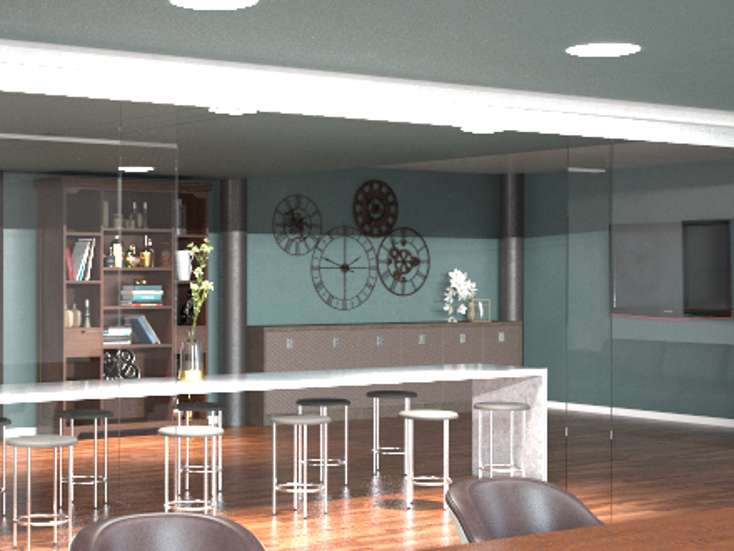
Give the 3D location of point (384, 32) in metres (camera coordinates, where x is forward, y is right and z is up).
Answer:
(4.74, 0.05, 0.77)

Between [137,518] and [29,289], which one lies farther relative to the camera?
[29,289]

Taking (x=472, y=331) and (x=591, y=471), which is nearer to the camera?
(x=591, y=471)

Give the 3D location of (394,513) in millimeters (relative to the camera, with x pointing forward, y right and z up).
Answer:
(7837, 142, -1255)

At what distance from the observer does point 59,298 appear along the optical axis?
16.6 ft

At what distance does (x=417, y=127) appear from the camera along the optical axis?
7840mm

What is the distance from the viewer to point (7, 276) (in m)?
4.93

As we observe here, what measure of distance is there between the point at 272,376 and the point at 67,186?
3.19m

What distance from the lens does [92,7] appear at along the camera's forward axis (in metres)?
4.24

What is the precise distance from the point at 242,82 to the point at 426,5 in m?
1.34

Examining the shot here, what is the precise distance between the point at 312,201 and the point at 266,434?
2.43 metres

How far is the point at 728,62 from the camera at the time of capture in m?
5.49

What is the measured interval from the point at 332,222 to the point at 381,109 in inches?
286

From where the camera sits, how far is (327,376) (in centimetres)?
813

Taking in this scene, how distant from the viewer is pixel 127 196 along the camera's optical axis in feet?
17.2

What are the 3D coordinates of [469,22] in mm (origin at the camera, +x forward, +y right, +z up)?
(4570, 311, 773)

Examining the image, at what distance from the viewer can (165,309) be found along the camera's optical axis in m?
5.34

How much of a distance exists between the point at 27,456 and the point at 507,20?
2154 mm

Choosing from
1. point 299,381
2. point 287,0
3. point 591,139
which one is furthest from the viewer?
point 299,381

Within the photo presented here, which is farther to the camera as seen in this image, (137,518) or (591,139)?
(591,139)

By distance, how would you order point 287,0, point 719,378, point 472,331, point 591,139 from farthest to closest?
point 472,331
point 719,378
point 591,139
point 287,0

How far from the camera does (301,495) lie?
844cm

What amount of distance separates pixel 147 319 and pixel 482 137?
11.8 ft
